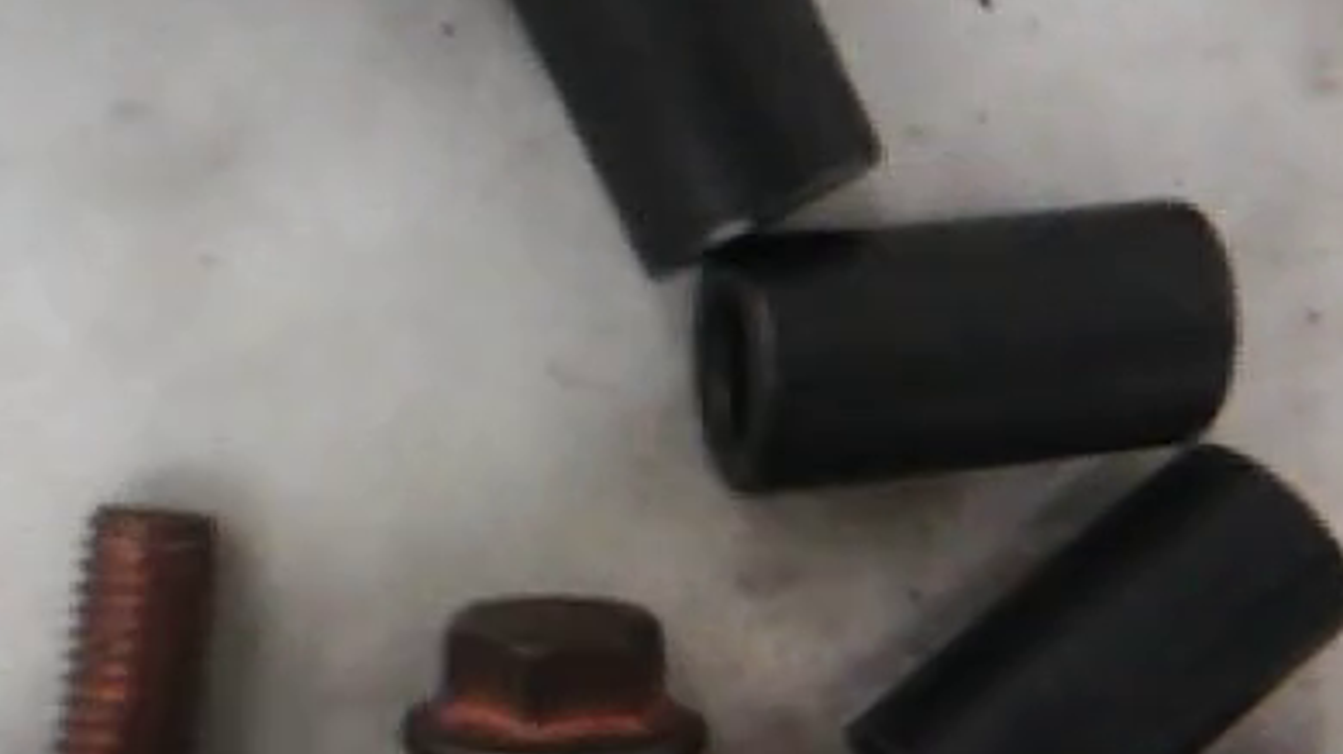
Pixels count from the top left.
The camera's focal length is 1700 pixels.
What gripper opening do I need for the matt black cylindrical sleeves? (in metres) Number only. 0.015
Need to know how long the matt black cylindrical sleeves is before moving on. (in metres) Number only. 0.034
